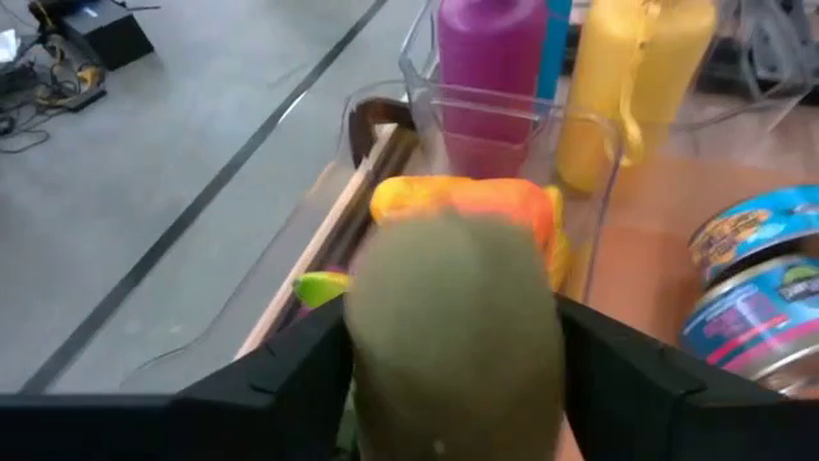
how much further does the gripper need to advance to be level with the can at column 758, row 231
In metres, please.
around 0.106 metres

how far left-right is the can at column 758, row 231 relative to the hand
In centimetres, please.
right by 17.0 centimetres

